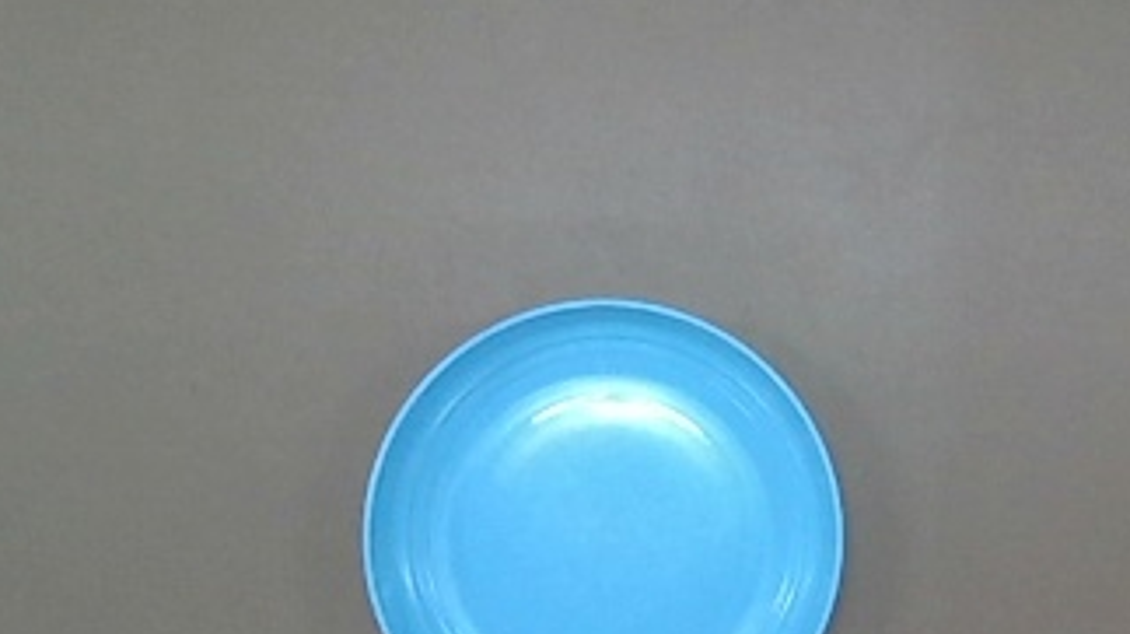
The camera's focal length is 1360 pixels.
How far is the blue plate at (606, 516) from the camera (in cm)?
56.3
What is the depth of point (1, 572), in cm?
57.1
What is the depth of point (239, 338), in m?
0.57
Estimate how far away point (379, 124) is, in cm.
57.6
